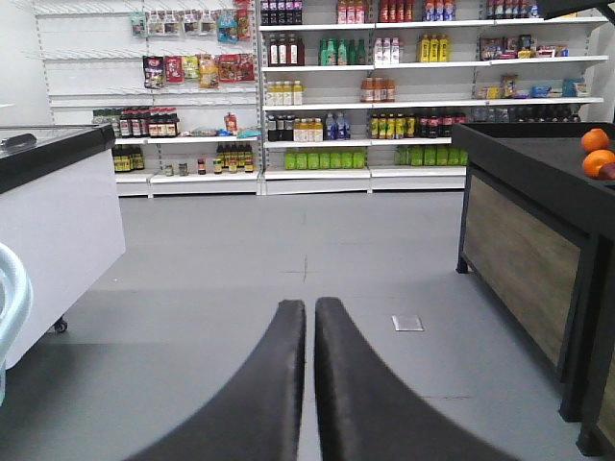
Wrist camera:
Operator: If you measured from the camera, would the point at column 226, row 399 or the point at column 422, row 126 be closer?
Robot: The point at column 226, row 399
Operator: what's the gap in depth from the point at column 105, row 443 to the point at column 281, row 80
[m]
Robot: 2.64 meters
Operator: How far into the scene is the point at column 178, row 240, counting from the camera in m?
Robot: 2.97 meters
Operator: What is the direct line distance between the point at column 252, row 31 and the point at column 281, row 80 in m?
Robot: 0.45 meters
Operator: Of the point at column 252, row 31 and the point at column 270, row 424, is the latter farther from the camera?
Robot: Nope
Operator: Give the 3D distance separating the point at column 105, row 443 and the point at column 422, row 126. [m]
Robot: 3.32 meters
